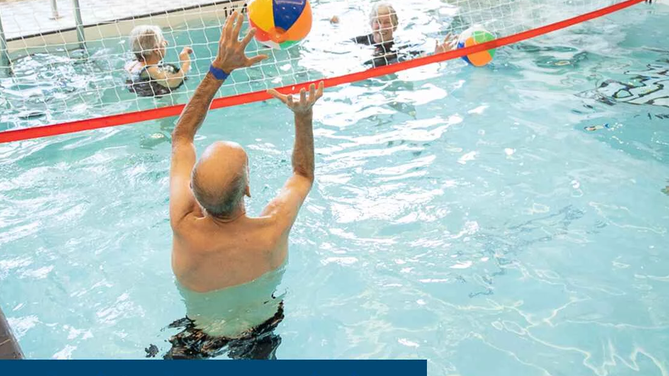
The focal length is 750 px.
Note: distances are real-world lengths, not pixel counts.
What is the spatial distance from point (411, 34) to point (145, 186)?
11.3 ft

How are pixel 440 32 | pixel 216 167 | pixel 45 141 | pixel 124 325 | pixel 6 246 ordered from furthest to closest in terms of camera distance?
1. pixel 440 32
2. pixel 45 141
3. pixel 6 246
4. pixel 124 325
5. pixel 216 167

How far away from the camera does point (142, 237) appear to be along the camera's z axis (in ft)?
13.6

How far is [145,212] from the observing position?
443 centimetres

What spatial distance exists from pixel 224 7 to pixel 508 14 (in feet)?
9.71

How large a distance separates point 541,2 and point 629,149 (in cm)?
367

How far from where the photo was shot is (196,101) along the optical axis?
9.28ft

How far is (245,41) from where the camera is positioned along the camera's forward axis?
2768 millimetres

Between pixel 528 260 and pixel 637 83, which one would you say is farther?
pixel 637 83

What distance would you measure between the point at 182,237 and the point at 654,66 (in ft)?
16.0

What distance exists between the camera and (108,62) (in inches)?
266

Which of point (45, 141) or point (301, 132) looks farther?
point (45, 141)

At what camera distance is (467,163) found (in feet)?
15.7

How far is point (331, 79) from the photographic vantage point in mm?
4401

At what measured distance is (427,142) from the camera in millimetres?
5118

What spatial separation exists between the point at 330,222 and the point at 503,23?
13.5 ft

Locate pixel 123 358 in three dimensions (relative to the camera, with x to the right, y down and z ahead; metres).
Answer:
(-0.88, 0.71, 3.28)

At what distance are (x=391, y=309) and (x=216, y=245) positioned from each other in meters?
1.12

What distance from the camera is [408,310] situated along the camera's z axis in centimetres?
347

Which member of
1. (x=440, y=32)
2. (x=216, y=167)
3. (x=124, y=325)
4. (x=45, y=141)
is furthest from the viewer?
(x=440, y=32)

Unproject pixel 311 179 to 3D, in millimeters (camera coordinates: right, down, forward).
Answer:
(-86, -34, 2858)

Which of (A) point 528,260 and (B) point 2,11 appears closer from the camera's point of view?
(A) point 528,260

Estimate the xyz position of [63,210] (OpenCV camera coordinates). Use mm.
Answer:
(-1572, 126, 4522)
